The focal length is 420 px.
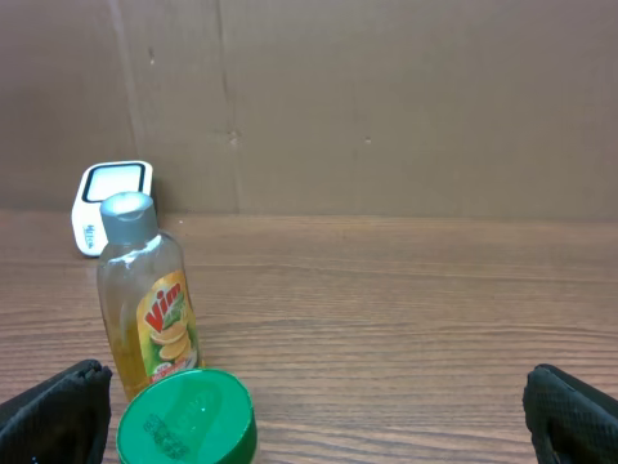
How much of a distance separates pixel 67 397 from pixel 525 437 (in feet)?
1.00

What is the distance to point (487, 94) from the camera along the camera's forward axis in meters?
0.53

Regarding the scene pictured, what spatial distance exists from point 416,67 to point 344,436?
0.44 meters

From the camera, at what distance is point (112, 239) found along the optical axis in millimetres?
262

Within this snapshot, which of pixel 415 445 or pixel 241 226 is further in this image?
pixel 241 226

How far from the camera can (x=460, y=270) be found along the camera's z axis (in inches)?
19.09

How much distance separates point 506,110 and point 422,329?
331mm

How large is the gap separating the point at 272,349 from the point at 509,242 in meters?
0.35

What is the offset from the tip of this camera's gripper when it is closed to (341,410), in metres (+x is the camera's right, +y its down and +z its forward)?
(0.021, 0.099, 0.217)

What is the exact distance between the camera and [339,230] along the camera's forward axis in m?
0.59

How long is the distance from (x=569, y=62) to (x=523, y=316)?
331mm

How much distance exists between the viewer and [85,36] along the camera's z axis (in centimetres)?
56.5

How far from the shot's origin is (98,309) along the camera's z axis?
43.6cm

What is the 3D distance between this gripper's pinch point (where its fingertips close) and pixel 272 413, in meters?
0.24

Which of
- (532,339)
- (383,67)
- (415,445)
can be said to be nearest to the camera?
(415,445)

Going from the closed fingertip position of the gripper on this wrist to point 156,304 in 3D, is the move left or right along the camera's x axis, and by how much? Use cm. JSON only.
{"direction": "left", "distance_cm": 10.2}

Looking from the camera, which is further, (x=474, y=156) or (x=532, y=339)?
(x=474, y=156)

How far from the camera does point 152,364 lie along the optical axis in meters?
0.29

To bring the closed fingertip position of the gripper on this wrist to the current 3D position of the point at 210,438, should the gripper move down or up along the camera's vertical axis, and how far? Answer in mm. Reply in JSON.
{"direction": "down", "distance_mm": 64}

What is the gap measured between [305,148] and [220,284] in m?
0.24

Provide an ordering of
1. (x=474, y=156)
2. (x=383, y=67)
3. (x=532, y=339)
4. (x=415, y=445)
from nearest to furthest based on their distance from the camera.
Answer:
1. (x=415, y=445)
2. (x=532, y=339)
3. (x=383, y=67)
4. (x=474, y=156)

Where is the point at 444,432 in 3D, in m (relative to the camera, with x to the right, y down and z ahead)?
(0.096, 0.141, 0.290)

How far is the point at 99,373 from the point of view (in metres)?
0.09

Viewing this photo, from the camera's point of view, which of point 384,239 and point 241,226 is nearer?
point 384,239

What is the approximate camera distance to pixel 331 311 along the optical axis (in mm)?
421

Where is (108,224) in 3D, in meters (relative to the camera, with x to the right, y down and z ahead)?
(-0.121, -0.004, 0.257)

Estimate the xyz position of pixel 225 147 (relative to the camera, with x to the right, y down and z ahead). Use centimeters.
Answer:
(-12.0, -12.3, 61.2)
